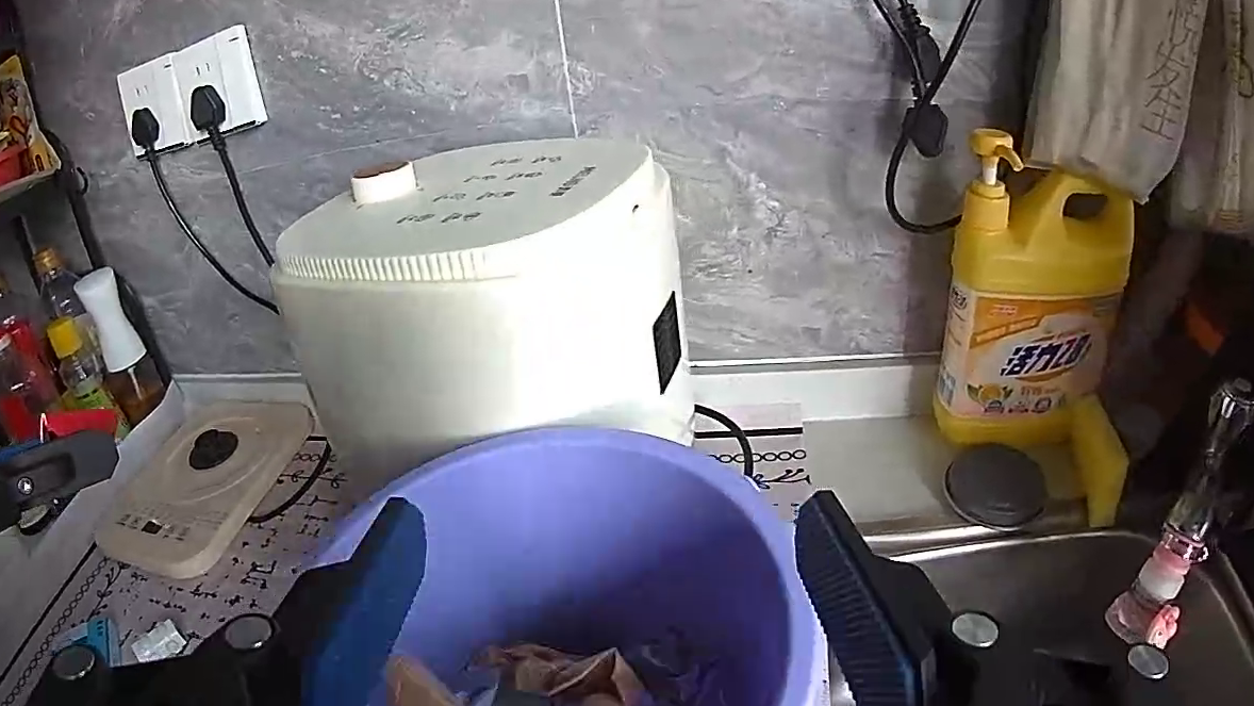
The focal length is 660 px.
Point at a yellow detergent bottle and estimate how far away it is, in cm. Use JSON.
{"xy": [1036, 269], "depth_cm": 36.7}
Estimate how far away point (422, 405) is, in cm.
28.5
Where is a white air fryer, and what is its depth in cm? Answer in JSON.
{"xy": [475, 294], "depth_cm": 25.9}
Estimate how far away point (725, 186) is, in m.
0.461
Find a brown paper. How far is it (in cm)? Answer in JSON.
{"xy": [422, 698], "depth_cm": 23.0}
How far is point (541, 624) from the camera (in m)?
0.311
